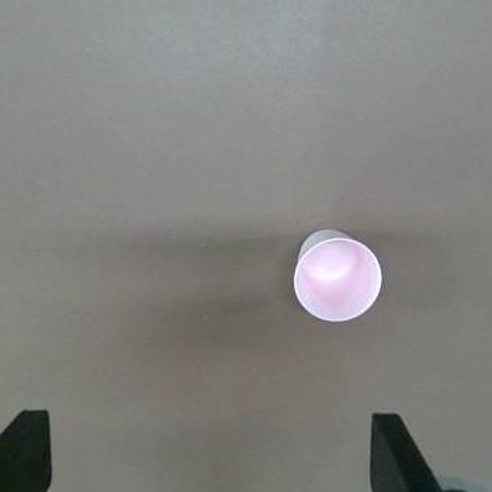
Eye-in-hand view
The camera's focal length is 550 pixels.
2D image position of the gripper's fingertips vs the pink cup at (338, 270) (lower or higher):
lower
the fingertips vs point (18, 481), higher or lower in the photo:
higher
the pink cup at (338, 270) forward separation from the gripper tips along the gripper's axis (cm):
38.6
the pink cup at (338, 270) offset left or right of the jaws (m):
right by 0.101
